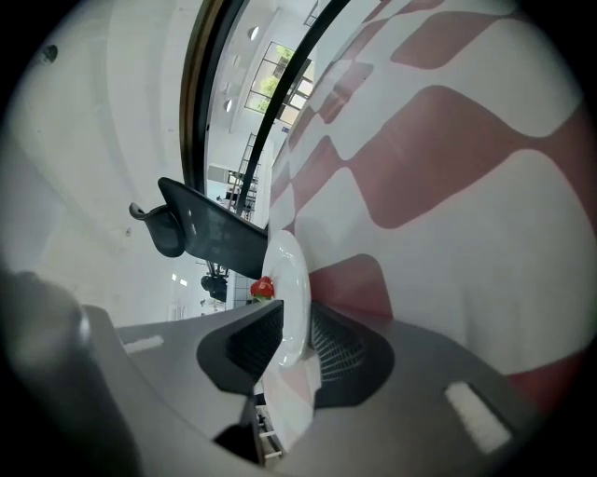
1. Give me the depth of the strawberry at pixel (x=262, y=289). Give it in cm. Digits only.
18.6
2. Let me know the depth of pixel (x=381, y=209). Give it in cm. Digits only.
7.9
3. Need depth of pixel (x=348, y=291) from the camera. Give it in cm. Digits only.
9.1
4. Report the depth value at pixel (x=337, y=159). Give it in cm. Digits only.
12.5
5. Let me check the distance from pixel (x=423, y=243) to the strawberry at pixel (x=262, y=289). Give it in cm. Digits only.
18.5
6. Of pixel (x=423, y=243) and pixel (x=190, y=244), is the latter farther from the camera? Write 1 for yes and 0 for no.
1
